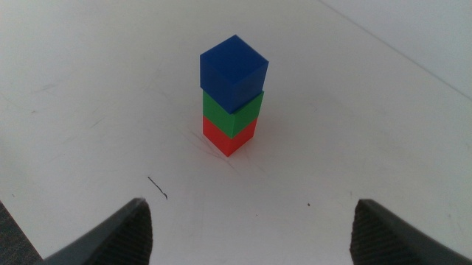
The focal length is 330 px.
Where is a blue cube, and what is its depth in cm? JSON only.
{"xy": [233, 65], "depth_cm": 32.4}
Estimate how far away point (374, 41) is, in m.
0.578
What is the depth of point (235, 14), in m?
0.574
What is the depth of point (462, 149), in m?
0.492
